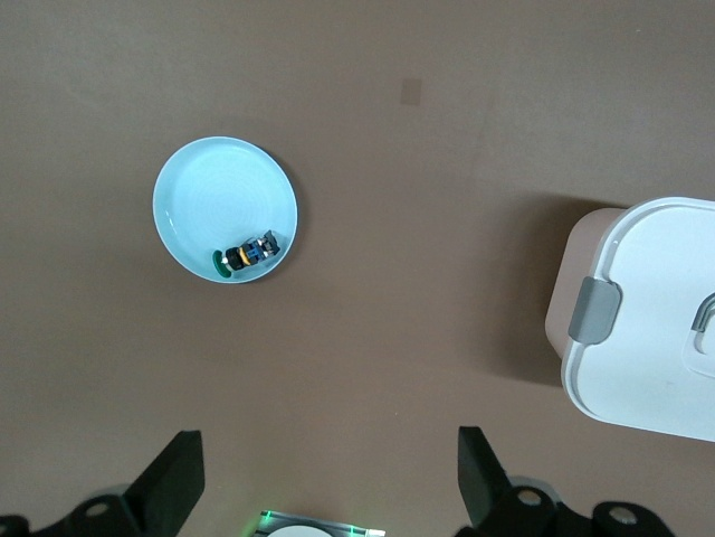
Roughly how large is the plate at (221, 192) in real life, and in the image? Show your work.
Physical size: about 18.1 cm
Edge pixels: (225, 137), (225, 282)
Size in the image = 282 - 137 = 145 px
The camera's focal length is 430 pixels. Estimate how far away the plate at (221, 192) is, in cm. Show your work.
Distance = focal length * physical size / size in the image = 430 * 18.1 / 145 = 53.7 cm
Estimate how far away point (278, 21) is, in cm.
49.9
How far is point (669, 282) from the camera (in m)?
0.40
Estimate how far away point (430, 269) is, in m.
0.57
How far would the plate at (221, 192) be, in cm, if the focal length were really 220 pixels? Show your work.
Distance = focal length * physical size / size in the image = 220 * 18.1 / 145 = 27.5 cm
